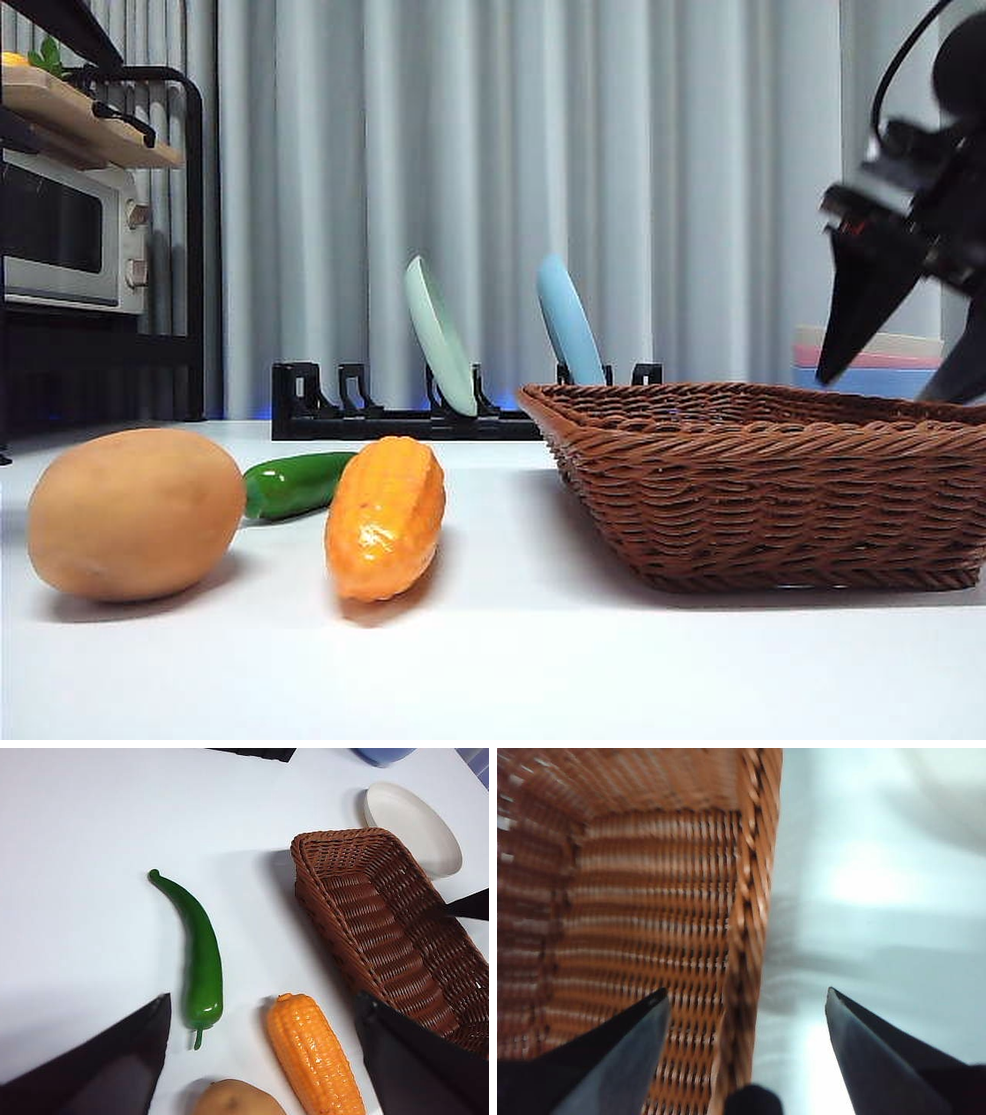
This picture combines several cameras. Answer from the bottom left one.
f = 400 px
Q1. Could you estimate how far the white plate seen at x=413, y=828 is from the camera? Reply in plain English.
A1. The z-distance from the camera to the white plate seen at x=413, y=828 is 70.2 centimetres.

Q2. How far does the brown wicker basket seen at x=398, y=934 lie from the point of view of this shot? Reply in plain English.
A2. The brown wicker basket seen at x=398, y=934 lies at roughly 50.4 centimetres from the camera.

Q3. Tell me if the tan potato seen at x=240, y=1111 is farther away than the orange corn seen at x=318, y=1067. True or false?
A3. False.

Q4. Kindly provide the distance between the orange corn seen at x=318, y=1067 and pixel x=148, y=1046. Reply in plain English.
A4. The actual distance between the orange corn seen at x=318, y=1067 and pixel x=148, y=1046 is close to 23.7 centimetres.

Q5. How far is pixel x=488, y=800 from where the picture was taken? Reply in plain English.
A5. The depth of pixel x=488, y=800 is 96.9 centimetres.

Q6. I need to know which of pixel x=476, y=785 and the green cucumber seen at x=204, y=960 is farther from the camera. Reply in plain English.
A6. Of the pair pixel x=476, y=785 and the green cucumber seen at x=204, y=960, the one farther out is pixel x=476, y=785.

